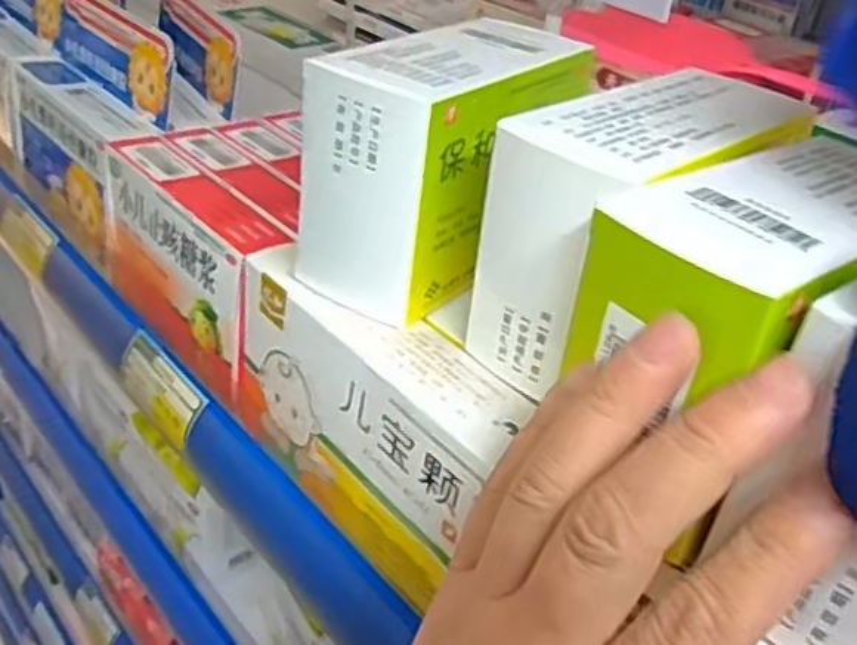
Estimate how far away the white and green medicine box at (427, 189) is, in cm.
34.9
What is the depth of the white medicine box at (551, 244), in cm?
30.8
